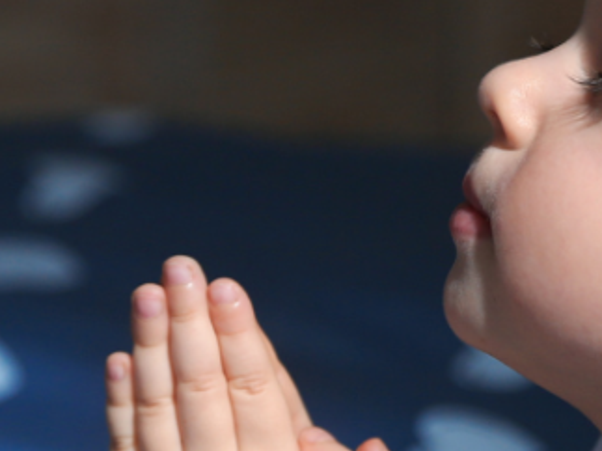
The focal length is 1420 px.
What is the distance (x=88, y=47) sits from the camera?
2.82m

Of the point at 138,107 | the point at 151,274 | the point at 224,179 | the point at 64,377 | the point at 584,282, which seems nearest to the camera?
the point at 584,282

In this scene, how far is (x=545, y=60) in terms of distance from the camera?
0.60 m

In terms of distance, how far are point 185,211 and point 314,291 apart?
0.22 metres

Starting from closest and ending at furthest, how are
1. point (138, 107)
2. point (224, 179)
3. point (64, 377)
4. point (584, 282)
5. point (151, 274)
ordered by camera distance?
point (584, 282) < point (64, 377) < point (151, 274) < point (224, 179) < point (138, 107)

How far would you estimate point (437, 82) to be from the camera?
300 centimetres

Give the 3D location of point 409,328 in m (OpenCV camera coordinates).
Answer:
(0.08, 0.08, 1.12)

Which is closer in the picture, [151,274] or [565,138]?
[565,138]

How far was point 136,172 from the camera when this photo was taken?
1450mm

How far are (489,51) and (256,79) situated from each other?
52 centimetres

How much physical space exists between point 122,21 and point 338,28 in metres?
0.50

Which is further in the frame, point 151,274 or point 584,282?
point 151,274

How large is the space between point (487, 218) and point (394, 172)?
0.88 meters

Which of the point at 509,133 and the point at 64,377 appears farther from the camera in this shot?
the point at 64,377

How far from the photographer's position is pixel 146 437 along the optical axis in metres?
0.62

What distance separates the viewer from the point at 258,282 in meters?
1.18

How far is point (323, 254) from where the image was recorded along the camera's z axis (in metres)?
1.26

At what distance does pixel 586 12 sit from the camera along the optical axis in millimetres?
617

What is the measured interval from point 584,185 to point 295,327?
0.55 m

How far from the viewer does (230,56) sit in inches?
121

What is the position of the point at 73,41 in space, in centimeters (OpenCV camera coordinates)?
(-45, -36, 280)

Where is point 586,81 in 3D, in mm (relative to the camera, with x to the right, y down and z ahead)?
(116, -59, 591)

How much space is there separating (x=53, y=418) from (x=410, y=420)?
24 cm
